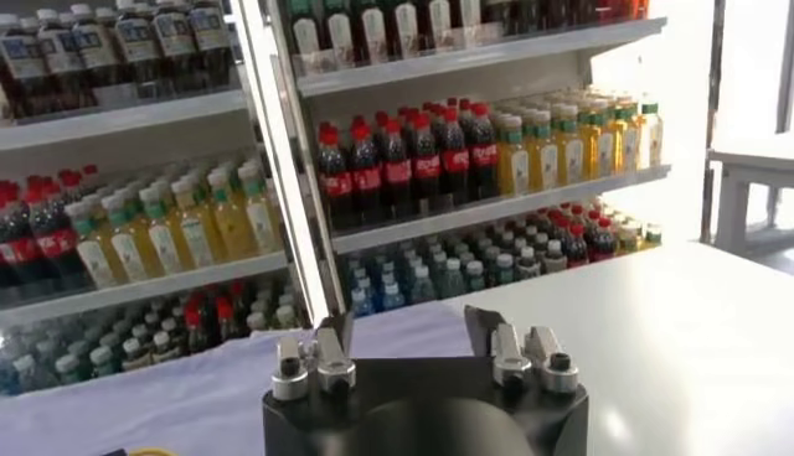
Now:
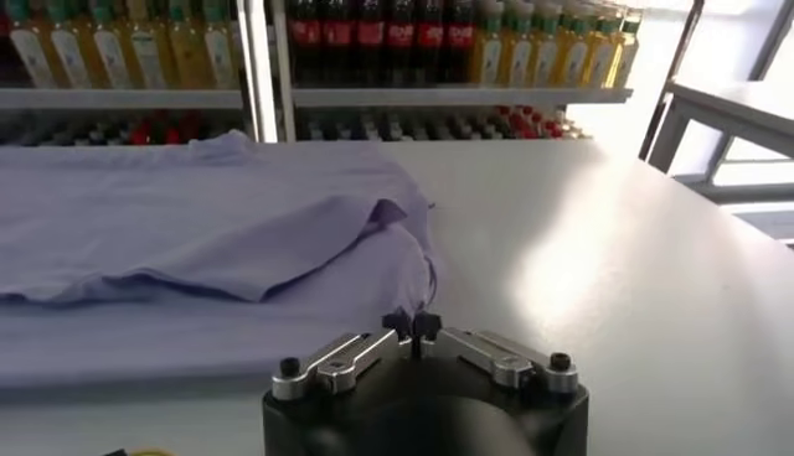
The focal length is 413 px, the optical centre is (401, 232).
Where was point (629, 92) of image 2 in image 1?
[668, 167]
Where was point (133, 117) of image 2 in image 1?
[184, 292]
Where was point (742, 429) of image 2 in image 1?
out of view
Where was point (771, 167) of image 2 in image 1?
out of view
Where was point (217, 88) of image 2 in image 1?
[261, 253]
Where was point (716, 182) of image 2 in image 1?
[779, 226]
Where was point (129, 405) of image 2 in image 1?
out of view
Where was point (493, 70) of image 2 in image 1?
[524, 177]
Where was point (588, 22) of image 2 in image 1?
[606, 114]
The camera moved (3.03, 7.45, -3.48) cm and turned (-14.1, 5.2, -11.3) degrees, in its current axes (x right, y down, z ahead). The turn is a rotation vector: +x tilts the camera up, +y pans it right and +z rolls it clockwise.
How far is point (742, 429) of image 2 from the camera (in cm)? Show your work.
Match in image 1: out of view, so can't triangulate
Depth ≈ 20.4 cm
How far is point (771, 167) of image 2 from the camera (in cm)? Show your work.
Match in image 1: out of view, so can't triangulate
Depth ≈ 211.1 cm
